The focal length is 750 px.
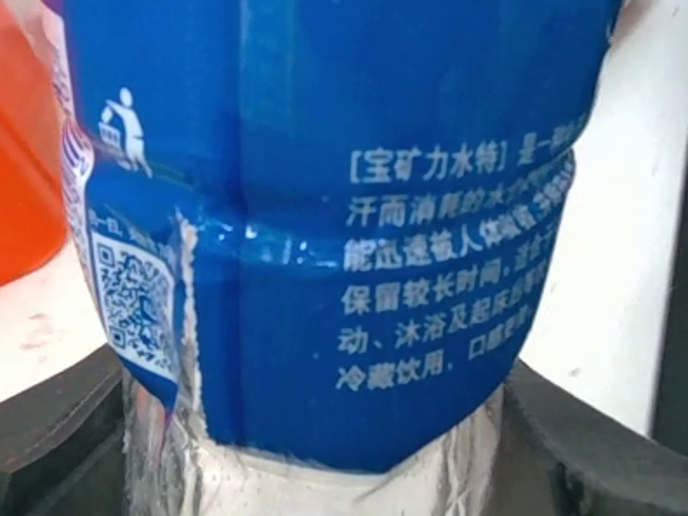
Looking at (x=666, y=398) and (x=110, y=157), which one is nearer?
(x=110, y=157)

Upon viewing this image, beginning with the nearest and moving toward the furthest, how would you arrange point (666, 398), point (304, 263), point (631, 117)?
1. point (304, 263)
2. point (666, 398)
3. point (631, 117)

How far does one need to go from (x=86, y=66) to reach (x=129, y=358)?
3.0 cm

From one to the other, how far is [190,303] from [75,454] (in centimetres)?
2.9

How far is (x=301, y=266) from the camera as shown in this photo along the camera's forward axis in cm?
6.4

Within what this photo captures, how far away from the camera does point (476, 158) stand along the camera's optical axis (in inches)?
2.53

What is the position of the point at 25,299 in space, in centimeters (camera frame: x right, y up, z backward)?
(-20.5, -2.7, -48.3)

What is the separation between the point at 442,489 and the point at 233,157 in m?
0.048

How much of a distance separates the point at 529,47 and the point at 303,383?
0.036 m

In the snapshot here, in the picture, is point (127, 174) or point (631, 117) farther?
point (631, 117)

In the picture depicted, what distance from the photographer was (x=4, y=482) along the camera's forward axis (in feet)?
0.220

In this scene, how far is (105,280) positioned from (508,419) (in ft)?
0.174

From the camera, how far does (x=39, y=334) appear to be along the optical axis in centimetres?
46.5

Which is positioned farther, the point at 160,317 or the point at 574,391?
the point at 574,391

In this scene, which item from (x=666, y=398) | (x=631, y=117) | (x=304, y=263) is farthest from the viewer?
(x=631, y=117)

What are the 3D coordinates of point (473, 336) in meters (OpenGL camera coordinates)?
(0.013, -0.008, -0.074)

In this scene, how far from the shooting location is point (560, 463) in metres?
0.076

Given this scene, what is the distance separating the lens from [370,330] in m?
0.068

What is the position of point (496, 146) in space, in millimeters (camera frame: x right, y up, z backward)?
(13, 10, -65)

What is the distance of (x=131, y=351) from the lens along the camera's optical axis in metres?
0.076

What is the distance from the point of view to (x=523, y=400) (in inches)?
3.89

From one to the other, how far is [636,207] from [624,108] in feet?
0.246

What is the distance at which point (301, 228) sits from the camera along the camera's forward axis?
0.063 meters
